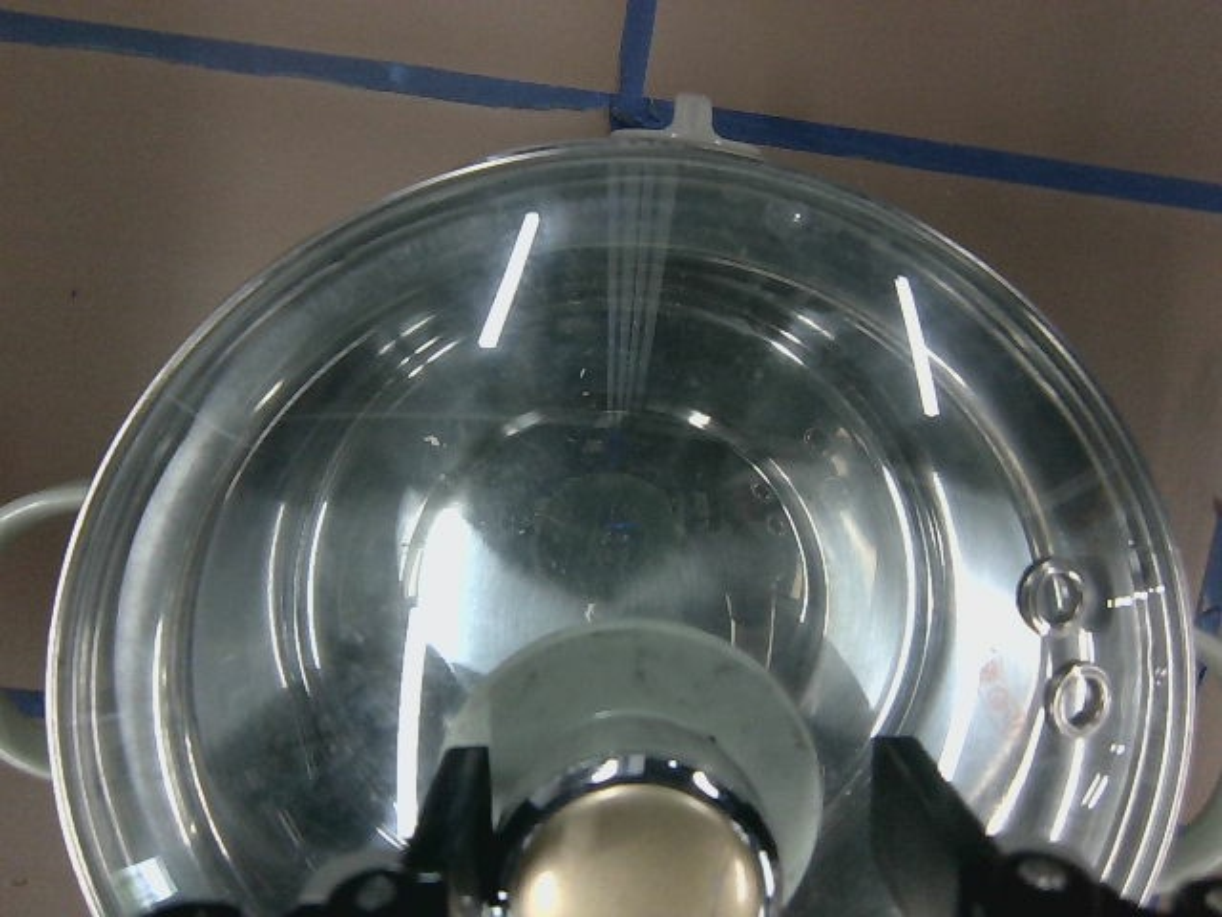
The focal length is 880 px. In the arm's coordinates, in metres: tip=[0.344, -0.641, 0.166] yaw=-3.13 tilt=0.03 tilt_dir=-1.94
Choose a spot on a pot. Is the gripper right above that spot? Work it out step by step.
Pot: pixel (621, 386)
Where the gripper would land: (682, 784)
Error right in the picture ≈ -0.009 m
Error up in the picture ≈ 0.072 m
Picture right, in the arm's axes = (cos(yaw), sin(yaw)) = (cos(-3.13), sin(-3.13)) = (-1.000, -0.012)
Picture up, in the arm's axes = (-sin(yaw), cos(yaw)) = (0.012, -1.000)
Move = error right × picture right + error up × picture up = -0.009 × (-1.000, -0.012) + 0.072 × (0.012, -1.000) = (0.010, -0.072) m
Goal = tip + move = (0.344, -0.641) + (0.010, -0.072) = (0.354, -0.713) m
Length of the move = √(0.010² + (-0.072)²) = 0.073 m
Lined up (within 0.02 m)? 0.073 ≥ 0.02, so no
